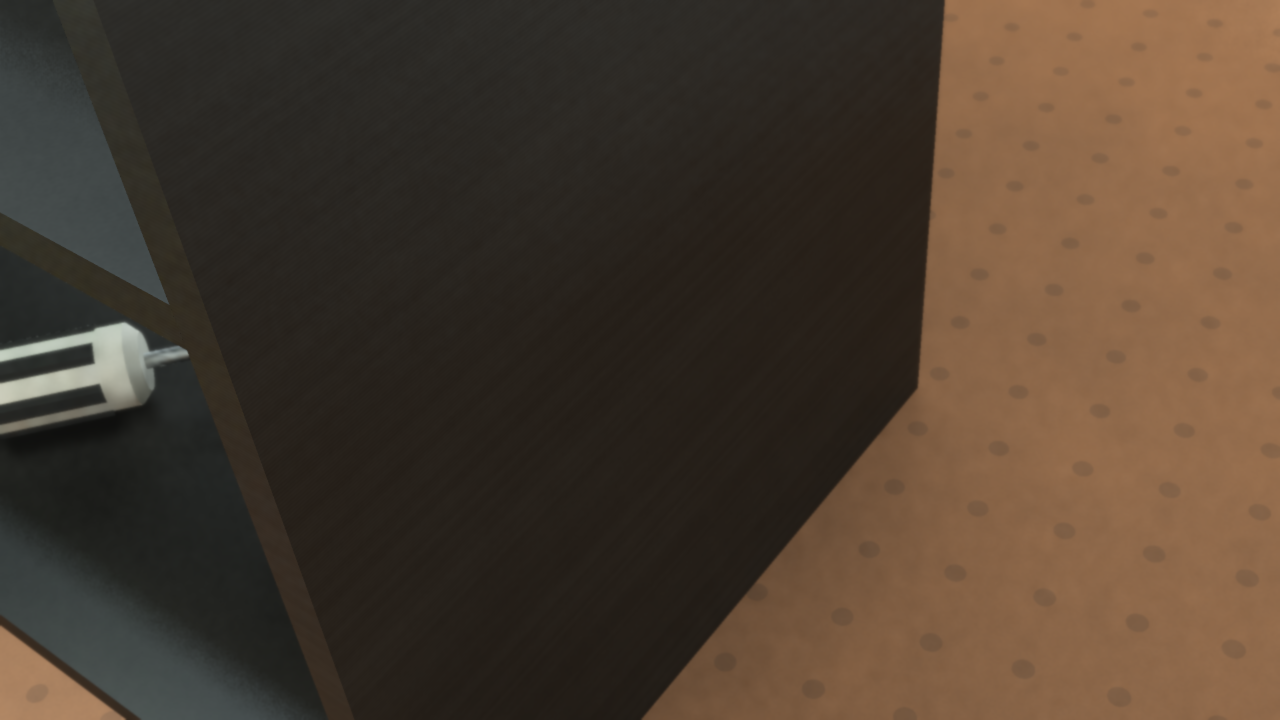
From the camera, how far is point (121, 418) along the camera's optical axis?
398 millimetres

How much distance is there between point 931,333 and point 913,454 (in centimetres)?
4.3

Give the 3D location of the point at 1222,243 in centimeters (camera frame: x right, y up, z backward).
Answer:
(15.8, 3.2, -42.6)

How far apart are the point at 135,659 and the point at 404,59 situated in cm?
20.0

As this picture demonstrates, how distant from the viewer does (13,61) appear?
23.0cm

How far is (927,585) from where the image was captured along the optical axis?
352 mm

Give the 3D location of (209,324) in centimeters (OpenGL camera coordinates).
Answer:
(-5.0, 0.4, -18.3)

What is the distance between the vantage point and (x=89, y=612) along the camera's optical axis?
354 mm

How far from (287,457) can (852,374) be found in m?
0.179

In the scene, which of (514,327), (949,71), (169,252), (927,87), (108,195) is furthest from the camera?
(949,71)

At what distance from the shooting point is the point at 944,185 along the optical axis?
0.453 meters

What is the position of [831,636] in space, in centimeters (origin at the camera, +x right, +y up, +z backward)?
(4.2, -6.1, -34.4)

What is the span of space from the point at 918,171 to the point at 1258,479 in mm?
111

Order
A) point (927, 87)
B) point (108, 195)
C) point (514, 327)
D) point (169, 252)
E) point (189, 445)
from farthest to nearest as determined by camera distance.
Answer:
point (189, 445), point (927, 87), point (514, 327), point (108, 195), point (169, 252)

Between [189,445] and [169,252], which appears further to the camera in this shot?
[189,445]

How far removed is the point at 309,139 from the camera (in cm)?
18.4

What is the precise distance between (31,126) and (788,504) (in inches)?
7.55

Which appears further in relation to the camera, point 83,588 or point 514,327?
point 83,588

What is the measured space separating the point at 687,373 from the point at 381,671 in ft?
0.265

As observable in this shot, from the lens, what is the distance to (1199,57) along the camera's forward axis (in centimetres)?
48.8

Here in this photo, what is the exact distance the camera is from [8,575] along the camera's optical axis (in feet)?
1.194

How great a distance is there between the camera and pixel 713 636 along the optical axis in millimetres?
346

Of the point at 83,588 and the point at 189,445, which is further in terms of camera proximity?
the point at 189,445
